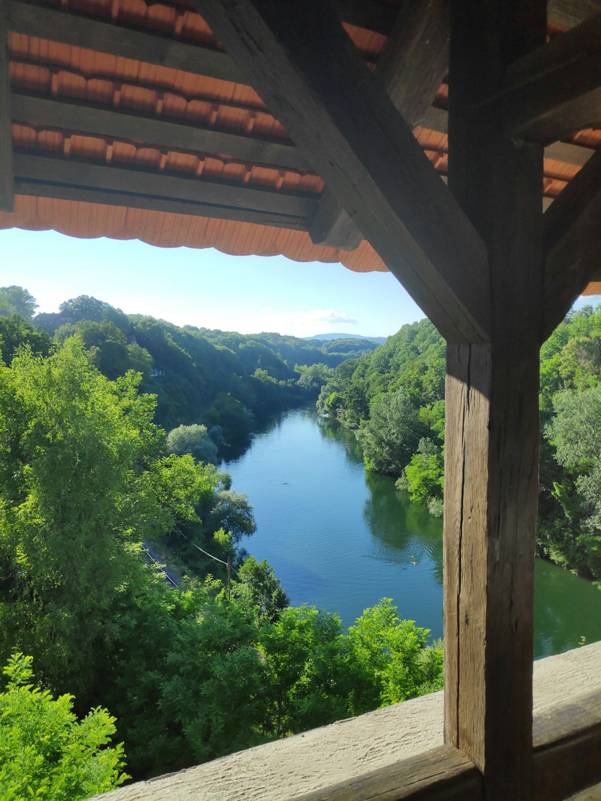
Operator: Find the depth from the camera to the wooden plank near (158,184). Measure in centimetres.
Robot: 246.6 centimetres
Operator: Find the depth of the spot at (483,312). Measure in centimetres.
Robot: 210.5 centimetres
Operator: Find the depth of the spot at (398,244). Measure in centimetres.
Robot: 207.1 centimetres
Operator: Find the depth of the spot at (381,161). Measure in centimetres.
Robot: 204.0 centimetres
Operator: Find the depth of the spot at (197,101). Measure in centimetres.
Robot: 233.8 centimetres
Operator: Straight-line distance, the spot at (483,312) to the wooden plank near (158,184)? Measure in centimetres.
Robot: 124.8 centimetres
